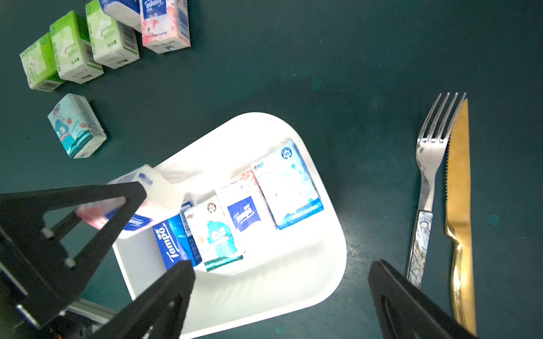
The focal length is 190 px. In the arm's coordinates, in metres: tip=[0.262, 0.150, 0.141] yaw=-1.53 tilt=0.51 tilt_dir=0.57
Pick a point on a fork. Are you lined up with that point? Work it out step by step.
Fork: pixel (426, 176)
Going straight down, the gripper lands at: (306, 217)
Error right in the picture ≈ 0.115 m
Error up in the picture ≈ 0.041 m
Picture right, in the arm's axes = (cos(yaw), sin(yaw)) = (cos(-1.53), sin(-1.53)) = (0.041, -0.999)
Picture up, in the arm's axes = (-sin(yaw), cos(yaw)) = (0.999, 0.041)
Move = error right · picture right + error up · picture up = 0.115 · (0.041, -0.999) + 0.041 · (0.999, 0.041) = (0.046, -0.113) m
Goal = tip + move = (0.262, 0.150) + (0.046, -0.113) = (0.308, 0.037) m
Length of the move = √(0.046² + (-0.113)²) = 0.122 m
Lined up (within 0.02 m)? 0.122 ≥ 0.02, so no
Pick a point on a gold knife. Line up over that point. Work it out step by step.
Gold knife: pixel (458, 206)
Going straight down, the gripper lands at: (306, 217)
Error right in the picture ≈ 0.143 m
Error up in the picture ≈ 0.014 m
Picture right, in the arm's axes = (cos(yaw), sin(yaw)) = (cos(-1.53), sin(-1.53)) = (0.041, -0.999)
Picture up, in the arm's axes = (-sin(yaw), cos(yaw)) = (0.999, 0.041)
Move = error right · picture right + error up · picture up = 0.143 · (0.041, -0.999) + 0.014 · (0.999, 0.041) = (0.020, -0.142) m
Goal = tip + move = (0.262, 0.150) + (0.020, -0.142) = (0.282, 0.008) m
Length of the move = √(0.020² + (-0.142)²) = 0.143 m
Lined up before moving (within 0.02 m)? 0.143 ≥ 0.02, so no
